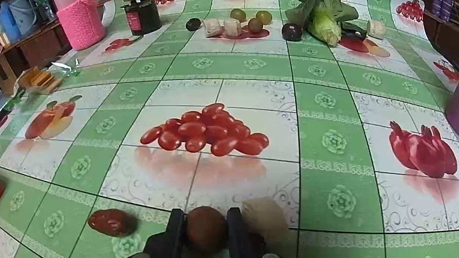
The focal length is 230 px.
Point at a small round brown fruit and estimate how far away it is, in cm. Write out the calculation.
Pixel: (207, 225)
Opposite edges: (207, 206), (207, 253)
Span in the image = 253 − 206 = 47 px
Physical span ≈ 2.4 cm
Distance = focal length × physical span / span in the image = 230 × 2.4 / 47 = 11.7 cm
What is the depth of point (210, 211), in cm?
11.4
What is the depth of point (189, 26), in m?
0.316
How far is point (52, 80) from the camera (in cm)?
28.9
